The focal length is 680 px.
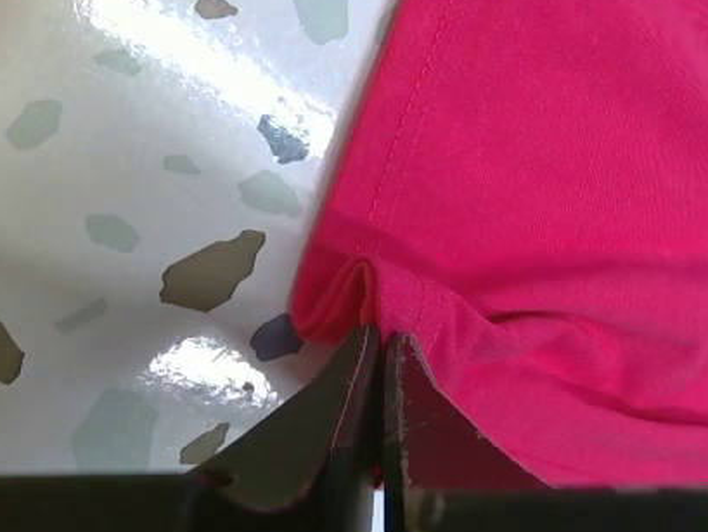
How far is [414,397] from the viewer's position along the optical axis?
10.2 centimetres

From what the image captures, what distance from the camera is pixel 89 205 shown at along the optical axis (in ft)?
0.47

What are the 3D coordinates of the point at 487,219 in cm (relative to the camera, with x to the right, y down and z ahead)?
(3.9, -1.4, 19.2)

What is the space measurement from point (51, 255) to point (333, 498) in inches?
3.90

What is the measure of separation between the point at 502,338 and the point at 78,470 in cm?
11.6

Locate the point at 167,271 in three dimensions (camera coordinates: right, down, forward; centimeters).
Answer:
(-4.1, 0.1, 15.4)

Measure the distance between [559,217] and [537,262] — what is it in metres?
0.02

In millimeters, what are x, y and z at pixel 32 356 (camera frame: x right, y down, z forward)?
(-65, 18, 145)

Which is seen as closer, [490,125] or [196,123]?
[196,123]

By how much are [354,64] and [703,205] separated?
15.3 cm

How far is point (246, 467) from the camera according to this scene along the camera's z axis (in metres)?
0.08

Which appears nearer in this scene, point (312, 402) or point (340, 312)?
point (312, 402)

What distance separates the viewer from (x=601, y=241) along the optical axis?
0.22 meters

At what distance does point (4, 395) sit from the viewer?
144mm

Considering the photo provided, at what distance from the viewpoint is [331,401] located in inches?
3.99

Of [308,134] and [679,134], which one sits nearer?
[308,134]

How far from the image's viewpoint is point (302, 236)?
0.17m

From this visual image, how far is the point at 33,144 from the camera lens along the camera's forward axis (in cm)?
13.4

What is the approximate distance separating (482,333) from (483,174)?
0.05 metres

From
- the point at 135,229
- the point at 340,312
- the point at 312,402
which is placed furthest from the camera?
the point at 340,312

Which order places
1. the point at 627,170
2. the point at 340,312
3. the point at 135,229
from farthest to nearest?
1. the point at 627,170
2. the point at 340,312
3. the point at 135,229

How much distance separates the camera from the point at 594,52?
0.20 m

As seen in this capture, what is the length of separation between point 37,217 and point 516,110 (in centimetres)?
12.6
